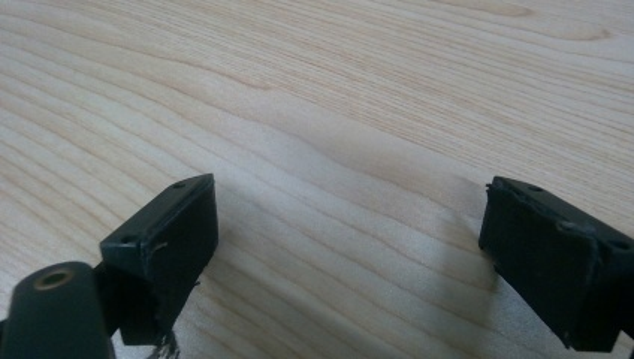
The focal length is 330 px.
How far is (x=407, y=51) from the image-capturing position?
141 mm

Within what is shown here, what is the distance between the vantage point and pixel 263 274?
9.9 centimetres

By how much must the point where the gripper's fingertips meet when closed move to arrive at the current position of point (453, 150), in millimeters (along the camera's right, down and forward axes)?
(41, -17, 6)

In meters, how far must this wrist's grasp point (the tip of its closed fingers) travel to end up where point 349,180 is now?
0.007

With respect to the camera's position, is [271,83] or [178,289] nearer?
[178,289]

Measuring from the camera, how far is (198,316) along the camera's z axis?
9.3cm

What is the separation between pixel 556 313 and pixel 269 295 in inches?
2.76

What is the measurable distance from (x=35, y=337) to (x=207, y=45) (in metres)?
0.13

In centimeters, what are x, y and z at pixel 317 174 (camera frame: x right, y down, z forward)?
(0.0, -0.2, 11.4)

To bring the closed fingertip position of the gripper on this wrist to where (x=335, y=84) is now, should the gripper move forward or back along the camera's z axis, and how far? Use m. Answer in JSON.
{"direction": "forward", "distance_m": 0.020}

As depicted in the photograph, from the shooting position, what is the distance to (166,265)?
0.07m

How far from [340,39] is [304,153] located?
0.199 ft

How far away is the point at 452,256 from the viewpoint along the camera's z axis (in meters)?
0.10

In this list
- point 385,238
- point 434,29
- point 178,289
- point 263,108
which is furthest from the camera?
point 434,29

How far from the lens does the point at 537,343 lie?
91mm

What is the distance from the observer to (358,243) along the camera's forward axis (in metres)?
0.10

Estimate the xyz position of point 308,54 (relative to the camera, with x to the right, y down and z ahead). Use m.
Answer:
(-0.003, -0.054, 0.140)

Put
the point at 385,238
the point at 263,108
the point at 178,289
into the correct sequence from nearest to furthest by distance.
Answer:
the point at 178,289 < the point at 385,238 < the point at 263,108

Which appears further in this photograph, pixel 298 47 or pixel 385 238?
pixel 298 47

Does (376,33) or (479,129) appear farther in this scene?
(376,33)

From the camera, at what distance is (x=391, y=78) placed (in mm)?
134

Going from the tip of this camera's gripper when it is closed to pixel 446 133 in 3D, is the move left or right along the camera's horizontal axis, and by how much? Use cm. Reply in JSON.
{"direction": "right", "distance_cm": 4.0}

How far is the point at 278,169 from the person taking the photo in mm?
115

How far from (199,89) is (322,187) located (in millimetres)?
66

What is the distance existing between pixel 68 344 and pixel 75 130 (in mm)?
104

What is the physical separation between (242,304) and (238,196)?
0.114 ft

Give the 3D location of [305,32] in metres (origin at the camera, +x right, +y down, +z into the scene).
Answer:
(-0.005, -0.066, 0.146)
